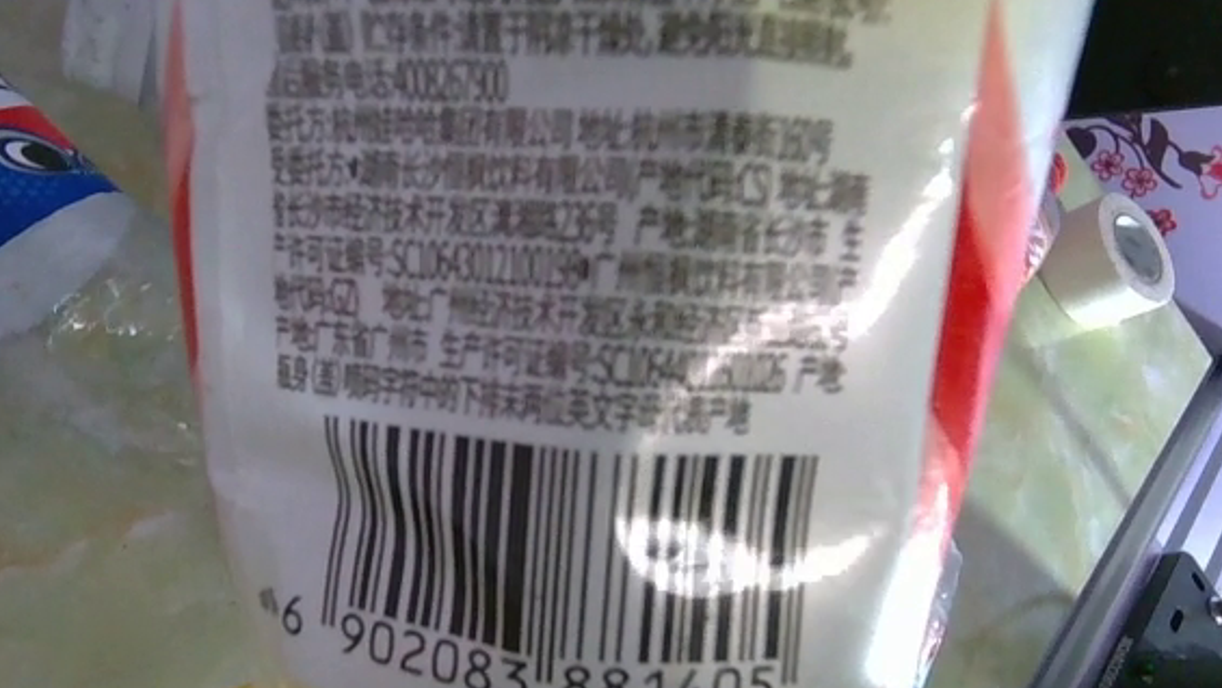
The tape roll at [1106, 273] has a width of 71 mm.
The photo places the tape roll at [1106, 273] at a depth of 448 mm.
